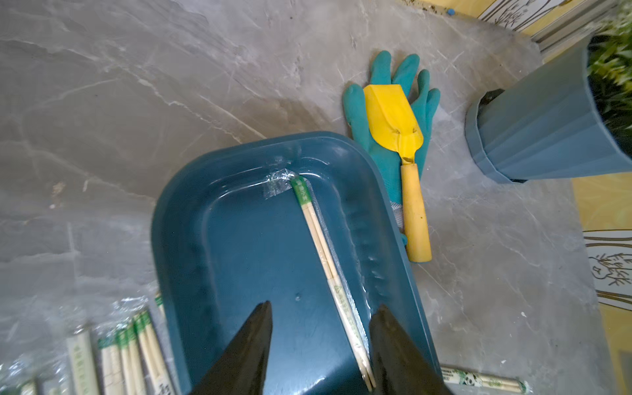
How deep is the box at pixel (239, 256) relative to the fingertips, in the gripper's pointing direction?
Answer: 89 mm
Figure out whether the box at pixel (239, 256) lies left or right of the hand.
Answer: left
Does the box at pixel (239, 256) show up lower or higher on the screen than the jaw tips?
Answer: higher
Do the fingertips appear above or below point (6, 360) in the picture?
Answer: above
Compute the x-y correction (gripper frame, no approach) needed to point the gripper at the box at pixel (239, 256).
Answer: left by 69 mm, then down by 49 mm
